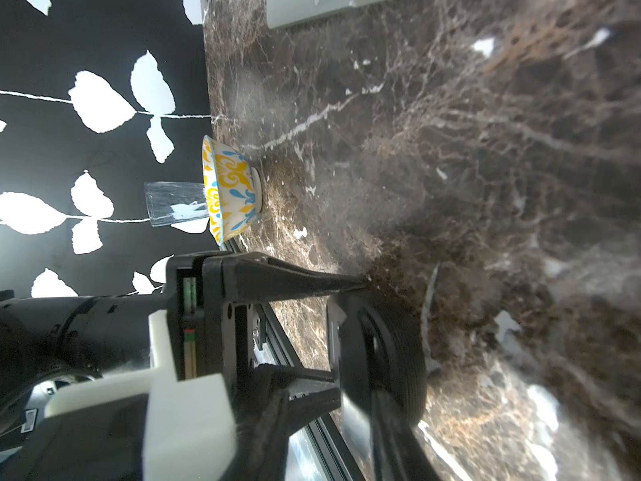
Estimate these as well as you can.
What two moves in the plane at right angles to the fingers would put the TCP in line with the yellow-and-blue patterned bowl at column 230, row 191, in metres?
Needs 0.103 m to the left and 0.010 m up to point at the yellow-and-blue patterned bowl.
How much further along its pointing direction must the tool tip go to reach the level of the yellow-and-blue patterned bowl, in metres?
0.215 m along the approach axis.
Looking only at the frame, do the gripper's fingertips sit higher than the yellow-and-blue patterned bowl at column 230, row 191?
No.
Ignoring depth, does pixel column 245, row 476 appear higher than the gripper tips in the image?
No.
